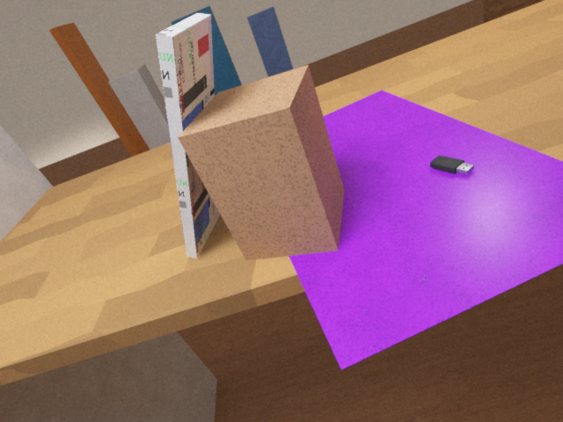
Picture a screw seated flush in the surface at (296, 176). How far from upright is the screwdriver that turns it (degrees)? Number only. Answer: 90
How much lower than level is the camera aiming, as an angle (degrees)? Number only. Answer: 33
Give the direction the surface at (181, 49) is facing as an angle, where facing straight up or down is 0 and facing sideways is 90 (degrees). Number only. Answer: 66
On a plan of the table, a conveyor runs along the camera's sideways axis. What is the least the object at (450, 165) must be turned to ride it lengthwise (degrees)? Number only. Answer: 55
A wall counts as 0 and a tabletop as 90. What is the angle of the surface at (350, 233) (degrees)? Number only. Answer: 90
